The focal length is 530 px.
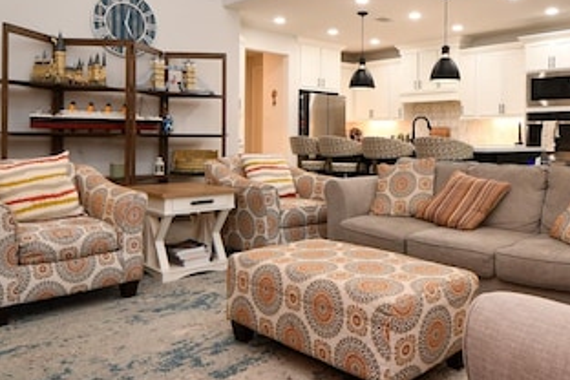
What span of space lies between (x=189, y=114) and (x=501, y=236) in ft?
13.8

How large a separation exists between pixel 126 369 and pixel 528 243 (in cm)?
202

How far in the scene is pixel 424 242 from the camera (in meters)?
3.04

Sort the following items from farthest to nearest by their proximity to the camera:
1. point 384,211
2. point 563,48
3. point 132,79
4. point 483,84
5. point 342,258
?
point 483,84
point 563,48
point 132,79
point 384,211
point 342,258

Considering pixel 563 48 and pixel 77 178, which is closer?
pixel 77 178

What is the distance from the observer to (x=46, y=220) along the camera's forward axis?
3324 mm

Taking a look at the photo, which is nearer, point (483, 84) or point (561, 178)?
point (561, 178)

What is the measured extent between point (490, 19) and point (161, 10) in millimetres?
4153

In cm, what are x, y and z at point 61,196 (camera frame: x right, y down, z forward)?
(-133, 2, 338)

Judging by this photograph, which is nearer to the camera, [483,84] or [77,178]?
[77,178]

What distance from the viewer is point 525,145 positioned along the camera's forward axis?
676 centimetres

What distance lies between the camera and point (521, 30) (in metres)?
7.14

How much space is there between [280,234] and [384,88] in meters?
5.56

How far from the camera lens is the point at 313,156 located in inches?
258

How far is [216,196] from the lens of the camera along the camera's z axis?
3.70 m

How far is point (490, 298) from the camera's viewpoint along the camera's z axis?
111cm

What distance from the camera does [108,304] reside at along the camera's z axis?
3200 mm

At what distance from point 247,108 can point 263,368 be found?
7.22m

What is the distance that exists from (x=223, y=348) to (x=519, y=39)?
6.08m

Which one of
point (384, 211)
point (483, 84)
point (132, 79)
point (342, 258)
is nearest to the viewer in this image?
point (342, 258)

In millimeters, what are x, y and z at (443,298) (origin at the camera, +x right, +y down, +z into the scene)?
(610, 409, 2047)

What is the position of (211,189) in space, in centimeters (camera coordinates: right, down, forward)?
(-49, -2, 371)

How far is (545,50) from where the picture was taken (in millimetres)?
6401
